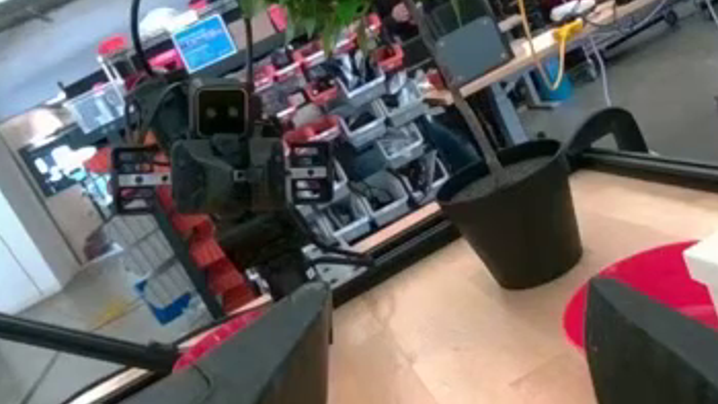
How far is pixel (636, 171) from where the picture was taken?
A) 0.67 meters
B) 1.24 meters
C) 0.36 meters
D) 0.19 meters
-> A)
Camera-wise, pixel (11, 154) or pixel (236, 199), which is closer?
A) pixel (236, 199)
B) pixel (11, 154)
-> A)
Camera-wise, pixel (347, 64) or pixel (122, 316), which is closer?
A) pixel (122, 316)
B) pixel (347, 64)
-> B)
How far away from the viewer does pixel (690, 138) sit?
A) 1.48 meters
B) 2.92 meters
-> B)
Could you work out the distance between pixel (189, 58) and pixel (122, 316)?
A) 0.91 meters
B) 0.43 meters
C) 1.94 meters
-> C)
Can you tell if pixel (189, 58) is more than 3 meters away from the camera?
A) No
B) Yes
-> A)
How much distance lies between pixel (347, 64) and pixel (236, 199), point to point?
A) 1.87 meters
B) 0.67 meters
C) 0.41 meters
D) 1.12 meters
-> A)
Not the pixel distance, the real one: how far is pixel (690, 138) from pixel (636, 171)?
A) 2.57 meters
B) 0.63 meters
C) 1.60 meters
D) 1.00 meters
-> A)
